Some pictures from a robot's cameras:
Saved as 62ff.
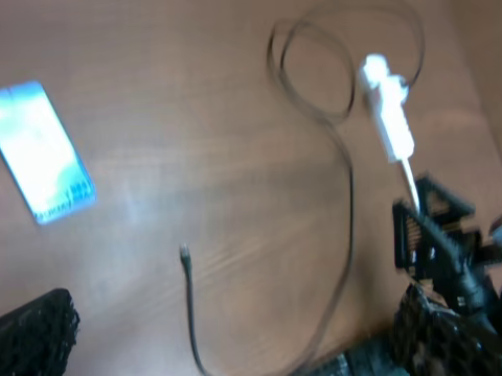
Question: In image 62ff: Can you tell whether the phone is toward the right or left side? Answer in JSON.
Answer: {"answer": "left"}

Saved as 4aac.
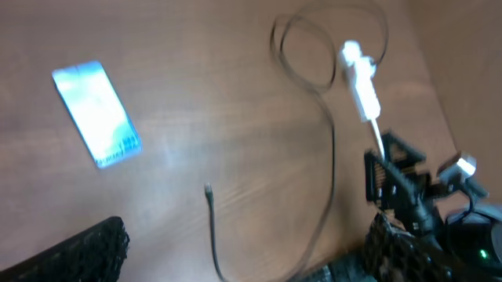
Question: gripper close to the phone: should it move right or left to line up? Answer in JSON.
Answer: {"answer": "left"}

